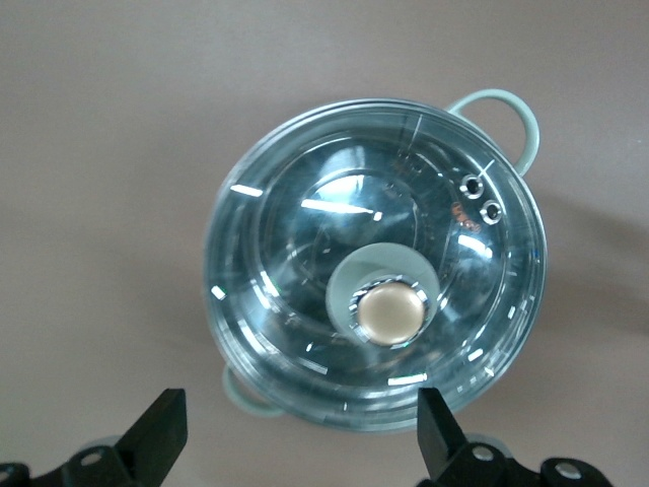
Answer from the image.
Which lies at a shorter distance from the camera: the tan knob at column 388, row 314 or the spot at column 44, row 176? The tan knob at column 388, row 314 is closer.
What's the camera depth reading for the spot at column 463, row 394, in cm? I'd estimate 27.8 cm.
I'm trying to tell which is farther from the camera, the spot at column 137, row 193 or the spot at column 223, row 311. Looks like the spot at column 137, row 193.
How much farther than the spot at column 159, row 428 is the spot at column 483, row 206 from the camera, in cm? Roughly 14.6 cm farther from the camera.
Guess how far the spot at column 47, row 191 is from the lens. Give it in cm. That's 38.2 cm.
